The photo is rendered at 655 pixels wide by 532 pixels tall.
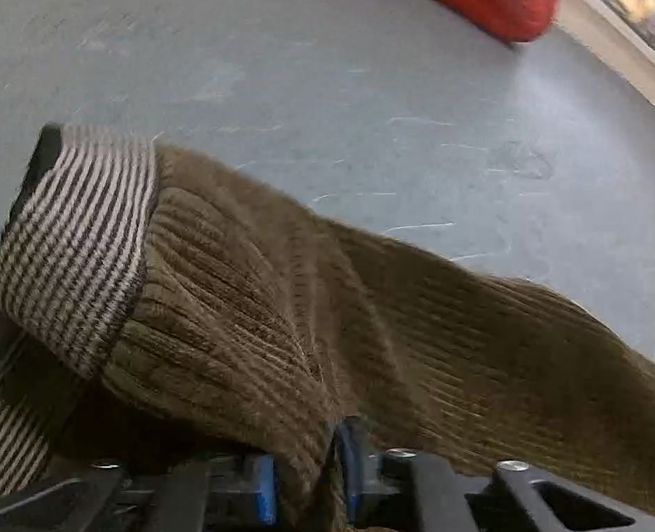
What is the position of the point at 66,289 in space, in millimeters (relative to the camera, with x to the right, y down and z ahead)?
(-59, 5, 108)

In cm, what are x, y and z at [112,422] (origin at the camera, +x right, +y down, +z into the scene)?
(-6.1, 4.3, 13.4)

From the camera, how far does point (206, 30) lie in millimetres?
390

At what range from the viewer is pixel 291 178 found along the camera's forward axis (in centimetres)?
32.4

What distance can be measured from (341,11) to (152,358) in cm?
53.7

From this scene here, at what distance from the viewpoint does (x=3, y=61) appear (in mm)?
272

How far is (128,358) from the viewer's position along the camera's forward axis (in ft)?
0.365

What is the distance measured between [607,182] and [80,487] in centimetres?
72.9

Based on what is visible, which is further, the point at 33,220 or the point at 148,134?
the point at 148,134

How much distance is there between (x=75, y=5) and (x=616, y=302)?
542mm

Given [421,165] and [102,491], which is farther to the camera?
[421,165]

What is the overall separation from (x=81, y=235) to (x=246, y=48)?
1.102ft

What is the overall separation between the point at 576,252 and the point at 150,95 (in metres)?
0.397

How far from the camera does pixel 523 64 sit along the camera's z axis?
79.1 cm

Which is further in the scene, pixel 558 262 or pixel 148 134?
pixel 558 262

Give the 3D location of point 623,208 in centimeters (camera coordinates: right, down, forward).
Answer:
(39.9, -8.4, 62.3)

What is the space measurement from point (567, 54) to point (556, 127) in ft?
1.862

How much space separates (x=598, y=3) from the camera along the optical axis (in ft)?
3.983

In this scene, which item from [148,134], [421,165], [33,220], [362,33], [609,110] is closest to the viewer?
[33,220]

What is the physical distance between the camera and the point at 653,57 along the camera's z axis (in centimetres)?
127.9

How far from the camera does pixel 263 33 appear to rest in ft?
1.411

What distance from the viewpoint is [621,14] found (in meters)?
1.301

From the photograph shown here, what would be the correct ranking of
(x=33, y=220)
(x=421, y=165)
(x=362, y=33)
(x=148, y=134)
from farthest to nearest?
1. (x=362, y=33)
2. (x=421, y=165)
3. (x=148, y=134)
4. (x=33, y=220)
